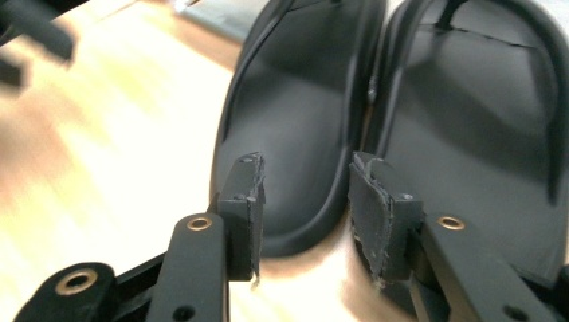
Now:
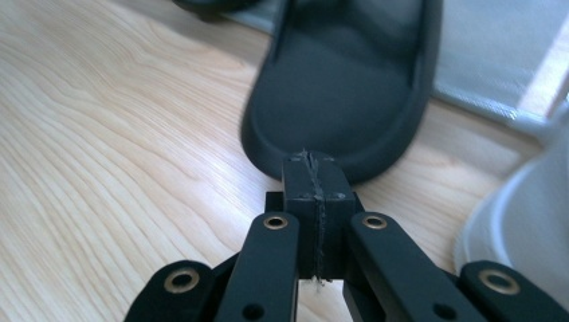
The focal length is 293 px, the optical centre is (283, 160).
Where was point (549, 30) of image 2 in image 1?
out of view
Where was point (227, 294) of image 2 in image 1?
on the gripper
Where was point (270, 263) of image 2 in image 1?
on the gripper
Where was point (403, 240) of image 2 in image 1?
on the gripper
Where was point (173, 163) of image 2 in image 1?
hidden
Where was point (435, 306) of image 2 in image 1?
on the gripper
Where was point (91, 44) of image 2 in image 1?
[153, 88]
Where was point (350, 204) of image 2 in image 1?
on the gripper
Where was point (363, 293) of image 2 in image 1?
on the gripper
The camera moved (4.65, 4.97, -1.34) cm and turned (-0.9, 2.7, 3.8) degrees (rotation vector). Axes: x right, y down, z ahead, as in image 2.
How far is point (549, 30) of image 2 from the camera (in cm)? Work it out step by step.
In image 1: out of view, so can't triangulate
Estimated depth ≈ 20.6 cm
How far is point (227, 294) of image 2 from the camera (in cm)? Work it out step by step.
In image 1: it moves with the camera, so can't triangulate
Estimated depth ≈ 5.1 cm
